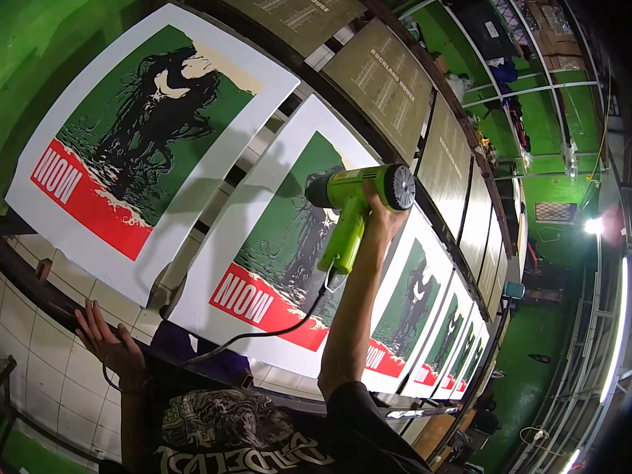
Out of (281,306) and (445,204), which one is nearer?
(281,306)

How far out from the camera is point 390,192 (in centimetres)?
33.4

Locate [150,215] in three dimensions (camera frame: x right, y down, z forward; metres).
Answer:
(-0.302, -0.042, 0.371)

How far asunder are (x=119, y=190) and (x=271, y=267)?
358 mm

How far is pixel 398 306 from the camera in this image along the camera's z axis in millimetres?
789

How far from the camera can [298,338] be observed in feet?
1.89

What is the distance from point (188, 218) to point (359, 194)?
311mm

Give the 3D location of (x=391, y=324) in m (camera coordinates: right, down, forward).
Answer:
(0.266, 0.297, 0.776)

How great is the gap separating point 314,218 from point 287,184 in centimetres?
10.2

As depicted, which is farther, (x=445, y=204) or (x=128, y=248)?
(x=445, y=204)

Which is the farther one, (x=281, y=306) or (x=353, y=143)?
(x=353, y=143)

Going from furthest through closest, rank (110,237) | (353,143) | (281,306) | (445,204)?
(445,204)
(353,143)
(281,306)
(110,237)

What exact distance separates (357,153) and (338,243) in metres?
0.40

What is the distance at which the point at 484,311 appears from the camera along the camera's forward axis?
164.5cm

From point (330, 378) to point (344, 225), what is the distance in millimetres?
271

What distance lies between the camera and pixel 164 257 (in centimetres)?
38.8

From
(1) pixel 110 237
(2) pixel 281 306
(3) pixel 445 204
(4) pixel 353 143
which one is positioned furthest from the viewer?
(3) pixel 445 204

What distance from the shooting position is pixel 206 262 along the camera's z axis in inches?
17.44

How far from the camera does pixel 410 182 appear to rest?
0.35m

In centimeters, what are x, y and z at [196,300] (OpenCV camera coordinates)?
(-23.7, 12.7, 43.4)

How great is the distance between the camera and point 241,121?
0.46m

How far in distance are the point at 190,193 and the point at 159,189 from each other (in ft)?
0.21

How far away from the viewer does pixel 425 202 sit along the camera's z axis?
0.94m
